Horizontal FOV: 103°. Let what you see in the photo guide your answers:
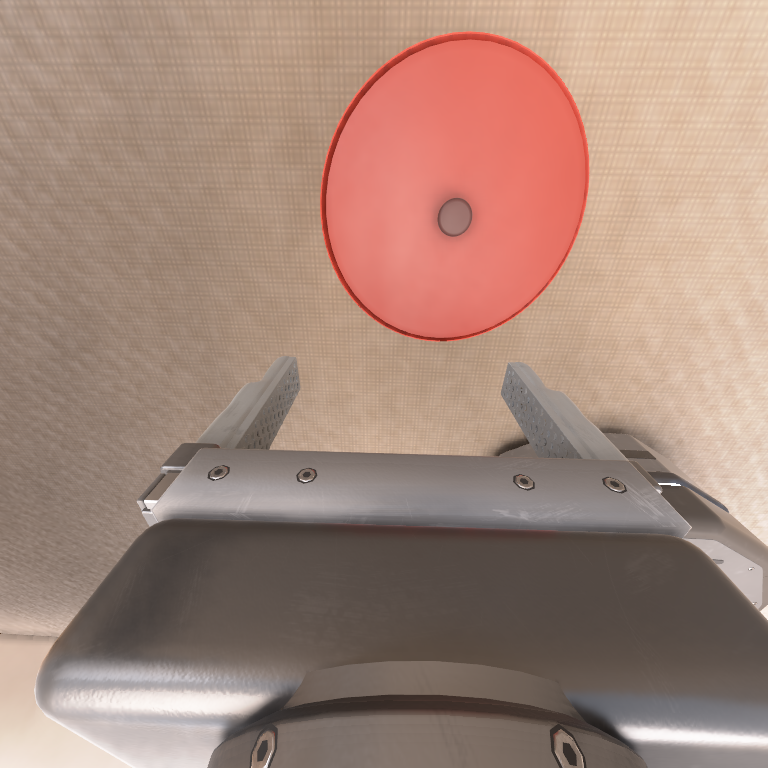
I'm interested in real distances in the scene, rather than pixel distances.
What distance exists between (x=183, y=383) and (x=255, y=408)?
680mm

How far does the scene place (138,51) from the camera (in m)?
0.42

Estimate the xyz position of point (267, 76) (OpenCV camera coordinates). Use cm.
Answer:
(-16.4, -43.3, 42.4)

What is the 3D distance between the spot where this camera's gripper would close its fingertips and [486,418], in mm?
568

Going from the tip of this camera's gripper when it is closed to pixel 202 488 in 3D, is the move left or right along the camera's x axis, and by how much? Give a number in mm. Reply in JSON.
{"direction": "left", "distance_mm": 49}

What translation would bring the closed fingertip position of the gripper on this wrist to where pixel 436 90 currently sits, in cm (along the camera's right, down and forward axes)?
(4.1, -27.6, 12.4)

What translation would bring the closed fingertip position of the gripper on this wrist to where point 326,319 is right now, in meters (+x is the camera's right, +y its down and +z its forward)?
(-0.121, -0.121, 0.423)

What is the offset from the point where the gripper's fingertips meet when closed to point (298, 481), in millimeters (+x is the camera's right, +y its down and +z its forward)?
(-29, 27, -95)

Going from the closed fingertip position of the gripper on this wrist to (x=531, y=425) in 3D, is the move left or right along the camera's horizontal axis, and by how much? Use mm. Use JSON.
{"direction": "right", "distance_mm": 54}

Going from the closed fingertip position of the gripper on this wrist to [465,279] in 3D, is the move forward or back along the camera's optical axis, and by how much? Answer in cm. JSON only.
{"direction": "forward", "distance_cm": 20.4}

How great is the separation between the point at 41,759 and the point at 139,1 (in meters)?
2.04

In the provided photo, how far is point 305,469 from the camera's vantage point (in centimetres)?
7.2

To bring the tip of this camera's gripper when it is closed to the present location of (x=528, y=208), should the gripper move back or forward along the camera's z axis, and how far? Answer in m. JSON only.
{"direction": "forward", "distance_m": 0.167}

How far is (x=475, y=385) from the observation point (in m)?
0.64

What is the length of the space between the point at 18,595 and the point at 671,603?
6.452 feet

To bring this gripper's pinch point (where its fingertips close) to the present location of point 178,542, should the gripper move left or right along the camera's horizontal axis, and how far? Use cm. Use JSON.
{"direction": "left", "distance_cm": 4.7}

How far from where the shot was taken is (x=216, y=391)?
676 millimetres

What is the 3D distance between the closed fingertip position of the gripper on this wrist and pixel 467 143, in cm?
28.9

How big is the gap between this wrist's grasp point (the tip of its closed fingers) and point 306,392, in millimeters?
536

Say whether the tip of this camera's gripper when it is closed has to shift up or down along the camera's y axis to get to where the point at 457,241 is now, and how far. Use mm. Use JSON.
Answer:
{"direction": "up", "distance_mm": 160}
